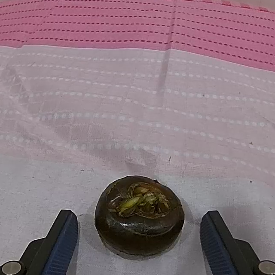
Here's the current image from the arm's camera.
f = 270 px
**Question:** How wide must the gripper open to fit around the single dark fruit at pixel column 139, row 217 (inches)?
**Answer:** 1.5 inches.

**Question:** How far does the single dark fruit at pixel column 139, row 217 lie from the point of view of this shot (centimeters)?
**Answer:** 10.4 centimeters.

